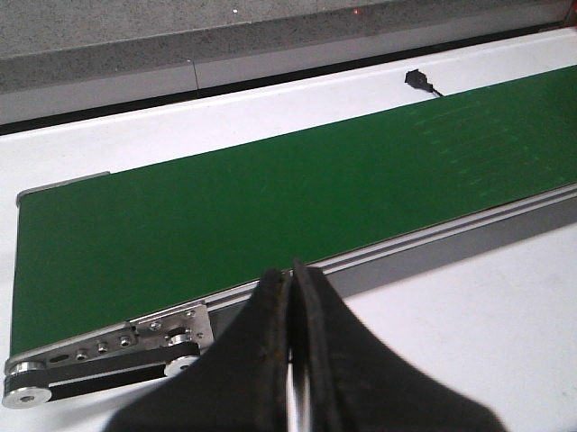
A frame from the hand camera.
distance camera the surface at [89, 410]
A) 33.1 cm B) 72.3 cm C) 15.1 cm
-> A)
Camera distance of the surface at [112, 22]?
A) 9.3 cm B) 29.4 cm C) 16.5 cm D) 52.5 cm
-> D)
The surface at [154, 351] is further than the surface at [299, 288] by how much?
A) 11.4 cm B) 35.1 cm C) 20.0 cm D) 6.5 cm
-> C)
